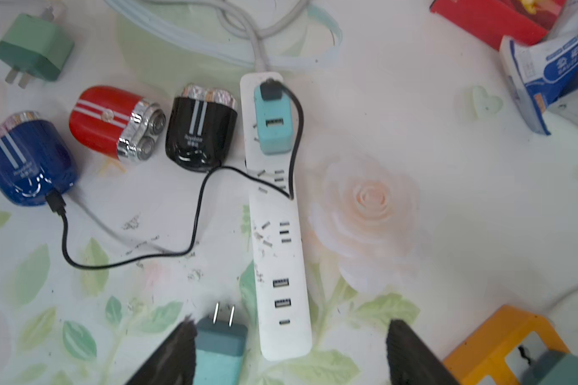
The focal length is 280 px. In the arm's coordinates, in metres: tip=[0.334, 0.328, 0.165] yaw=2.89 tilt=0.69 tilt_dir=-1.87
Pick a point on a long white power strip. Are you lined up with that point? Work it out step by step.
Long white power strip: at (279, 248)
Spot straight below the gripper: (285, 279)
Gap right in the image ≈ -0.005 m
Gap up in the image ≈ 0.023 m
Image right, in the arm's axes = (cos(yaw), sin(yaw)) = (cos(2.89), sin(2.89)) = (-0.969, 0.249)
Image up, in the arm's axes = (-sin(yaw), cos(yaw)) = (-0.249, -0.969)
Move = gap right × image right + gap up × image up = -0.005 × (-0.969, 0.249) + 0.023 × (-0.249, -0.969) = (-0.001, -0.024) m
Target = tip + move = (0.334, 0.328) + (-0.001, -0.024) = (0.333, 0.304) m
Distance to move = √((-0.001)² + (-0.024)²) = 0.024 m
Lined up (within 0.02 m)? 0.024 ≥ 0.02, so no
